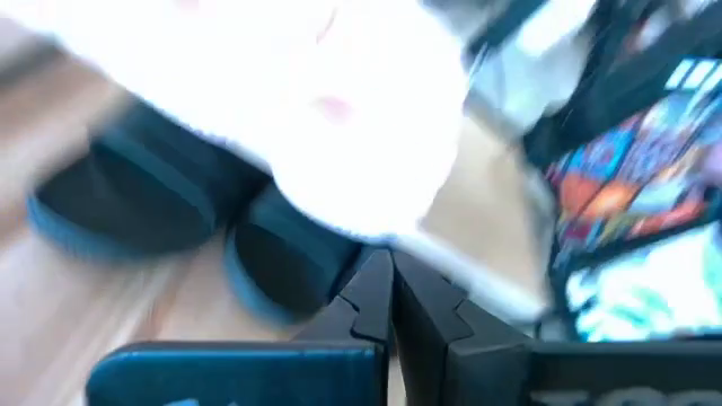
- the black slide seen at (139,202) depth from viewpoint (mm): 247
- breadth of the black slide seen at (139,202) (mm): 109
